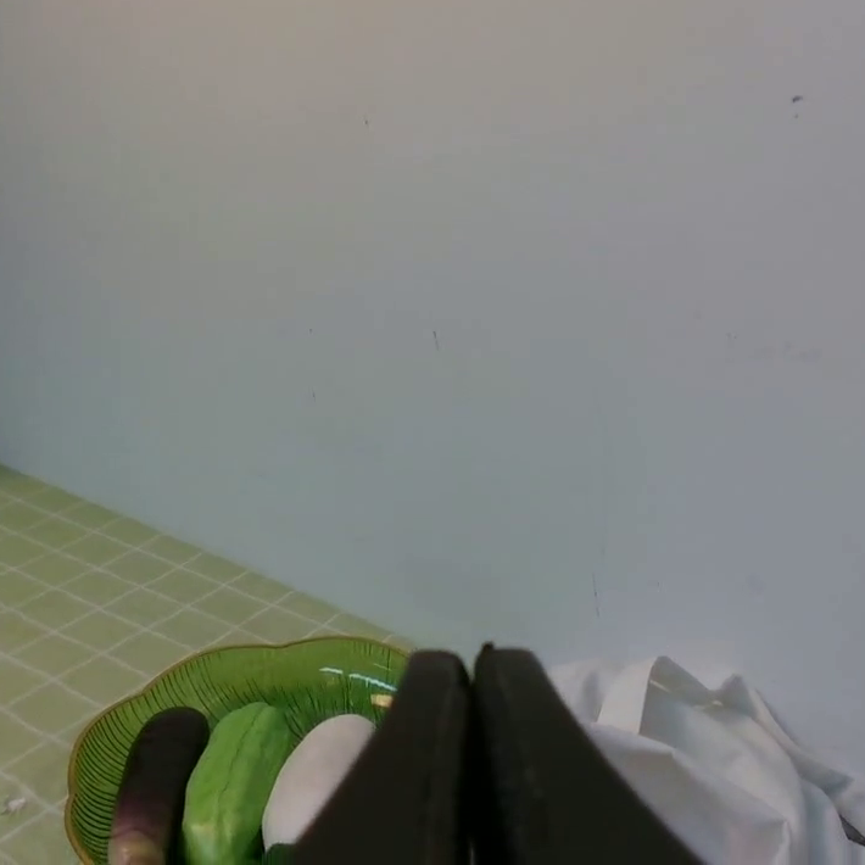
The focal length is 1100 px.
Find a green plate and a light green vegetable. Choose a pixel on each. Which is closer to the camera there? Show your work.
Green plate: at (318, 677), depth: about 61.1 cm
Light green vegetable: at (243, 759), depth: about 49.7 cm
Compare the depths: 49.7 < 61.1
Answer: light green vegetable
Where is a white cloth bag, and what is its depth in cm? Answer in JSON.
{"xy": [746, 796], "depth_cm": 52.2}
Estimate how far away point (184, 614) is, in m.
0.74
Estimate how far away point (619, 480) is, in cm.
61.0
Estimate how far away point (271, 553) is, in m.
0.78
